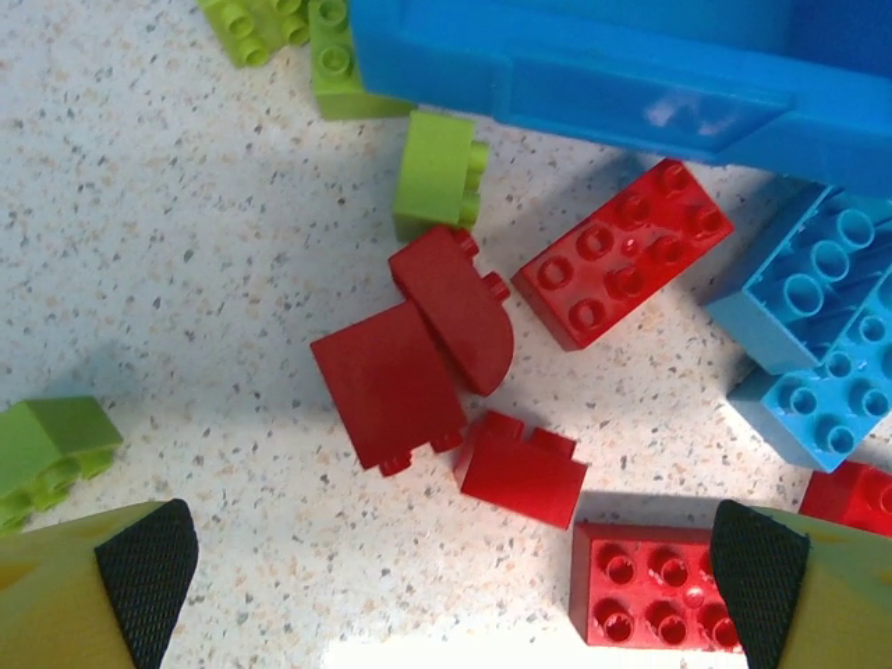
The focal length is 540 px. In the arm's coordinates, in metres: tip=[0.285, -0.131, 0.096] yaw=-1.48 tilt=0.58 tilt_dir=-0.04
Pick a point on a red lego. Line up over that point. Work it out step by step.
Red lego: pixel (583, 285)
Spot straight below the gripper: (433, 465)
Error right in the image ≈ 0.045 m
Error up in the image ≈ 0.057 m
Image right, in the arm's axes = (cos(yaw), sin(yaw)) = (cos(-1.48), sin(-1.48)) = (0.091, -0.996)
Image up, in the arm's axes = (-sin(yaw), cos(yaw)) = (0.996, 0.091)
Move = error right · image right + error up · image up = 0.045 · (0.091, -0.996) + 0.057 · (0.996, 0.091) = (0.061, -0.040) m
New position = tip + move = (0.285, -0.131) + (0.061, -0.040) = (0.346, -0.171) m
Distance to move = √(0.061² + (-0.040)²) = 0.073 m
Lined up before the move (within 0.02 m)? 0.073 ≥ 0.02, so no
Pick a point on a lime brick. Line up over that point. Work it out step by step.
Lime brick: pixel (443, 163)
Spot straight below the gripper: (433, 465)
Error right in the image ≈ 0.001 m
Error up in the image ≈ 0.089 m
Image right, in the arm's axes = (cos(yaw), sin(yaw)) = (cos(-1.48), sin(-1.48)) = (0.091, -0.996)
Image up, in the arm's axes = (-sin(yaw), cos(yaw)) = (0.996, 0.091)
Move = error right · image right + error up · image up = 0.001 · (0.091, -0.996) + 0.089 · (0.996, 0.091) = (0.089, 0.007) m
New position = tip + move = (0.285, -0.131) + (0.089, 0.007) = (0.374, -0.124) m
Distance to move = √(0.089² + 0.007²) = 0.089 m
Lined up before the move (within 0.02 m)? 0.089 ≥ 0.02, so no
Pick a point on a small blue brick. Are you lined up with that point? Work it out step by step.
Small blue brick: pixel (813, 414)
Spot straight below the gripper: (433, 465)
Error right in the image ≈ 0.114 m
Error up in the image ≈ 0.018 m
Image right, in the arm's axes = (cos(yaw), sin(yaw)) = (cos(-1.48), sin(-1.48)) = (0.091, -0.996)
Image up, in the arm's axes = (-sin(yaw), cos(yaw)) = (0.996, 0.091)
Move = error right · image right + error up · image up = 0.114 · (0.091, -0.996) + 0.018 · (0.996, 0.091) = (0.028, -0.112) m
New position = tip + move = (0.285, -0.131) + (0.028, -0.112) = (0.313, -0.243) m
Distance to move = √(0.028² + (-0.112)²) = 0.115 m
Lined up (within 0.02 m)? 0.115 ≥ 0.02, so no
